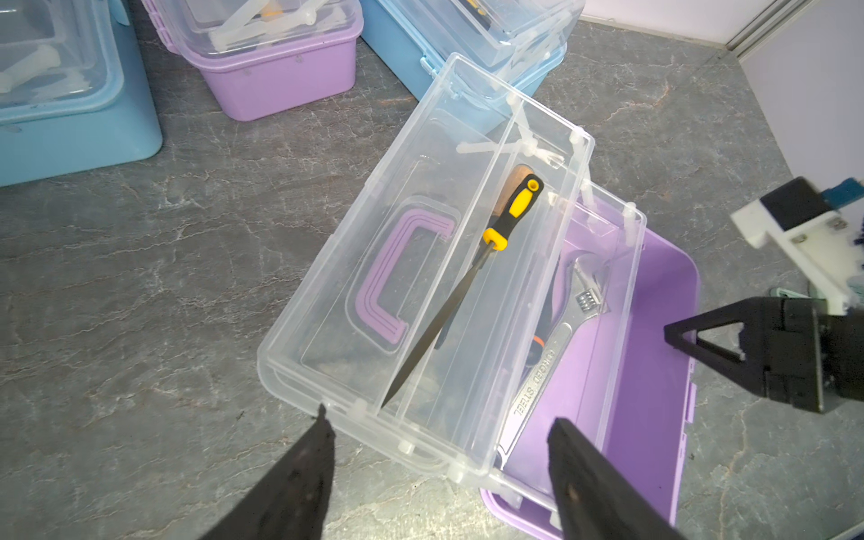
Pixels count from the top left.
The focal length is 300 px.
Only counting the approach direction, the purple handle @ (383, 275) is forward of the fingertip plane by 19.1 centimeters.
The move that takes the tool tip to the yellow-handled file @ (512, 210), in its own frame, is 5.9 centimeters to the right, 2.0 centimeters up and 15.9 centimeters forward.
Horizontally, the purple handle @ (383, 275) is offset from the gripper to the left.
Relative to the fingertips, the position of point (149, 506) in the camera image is lower.
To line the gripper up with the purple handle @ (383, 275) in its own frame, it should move 4.8 centimeters to the left and 4.9 centimeters down.
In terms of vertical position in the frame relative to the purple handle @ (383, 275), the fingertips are further down.
